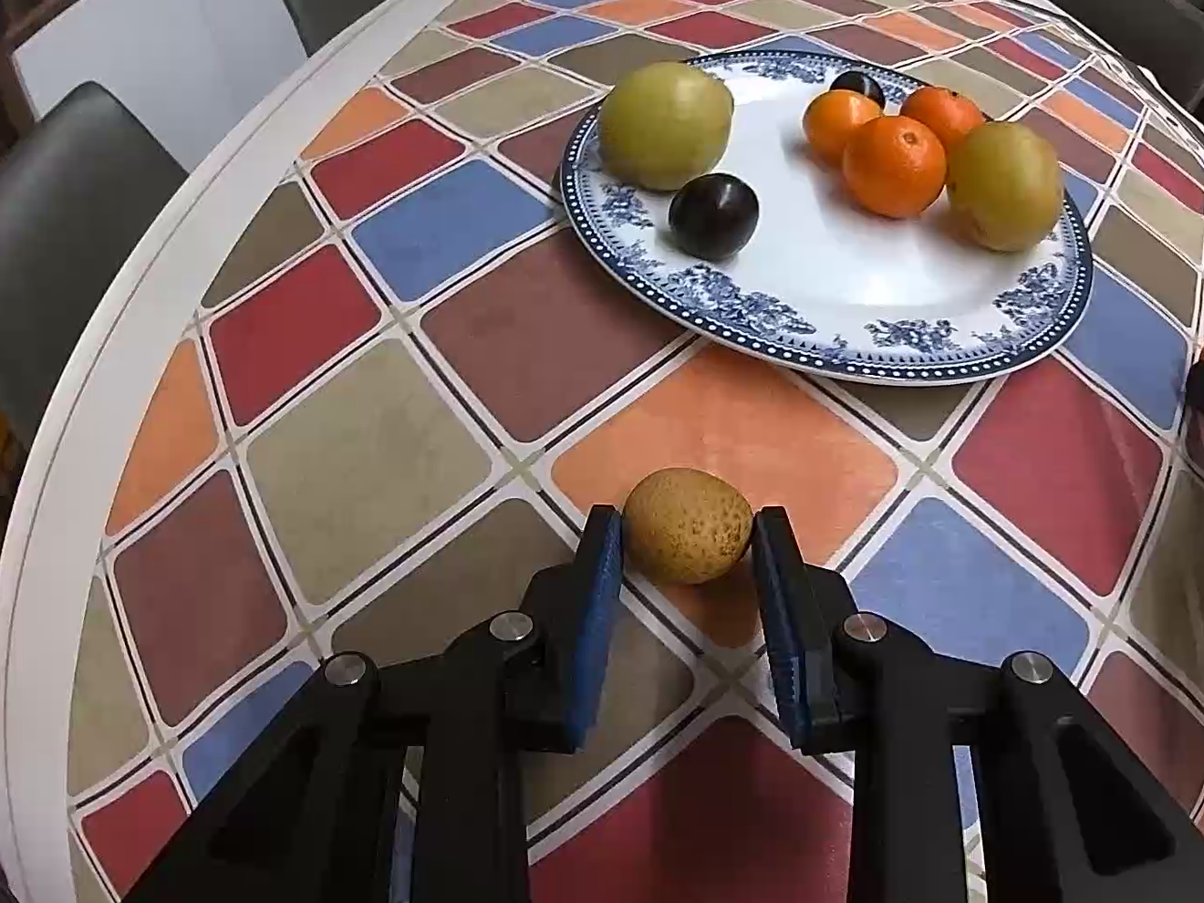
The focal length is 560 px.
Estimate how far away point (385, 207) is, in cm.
20.9
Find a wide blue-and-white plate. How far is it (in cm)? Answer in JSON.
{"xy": [877, 346], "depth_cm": 15.3}
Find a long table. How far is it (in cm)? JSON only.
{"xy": [265, 391], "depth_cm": 15.4}
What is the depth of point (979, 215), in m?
0.175
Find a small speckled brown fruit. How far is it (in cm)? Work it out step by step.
Location: (690, 525)
Endpoints: (624, 527), (751, 527)
Size in pixels = 751 - 624 = 127 px
Physical size ≈ 2.6 cm
Distance from the camera = focal length · physical size / size in pixels = 560 · 2.6 / 127 = 11.5 cm
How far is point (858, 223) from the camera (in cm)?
19.8
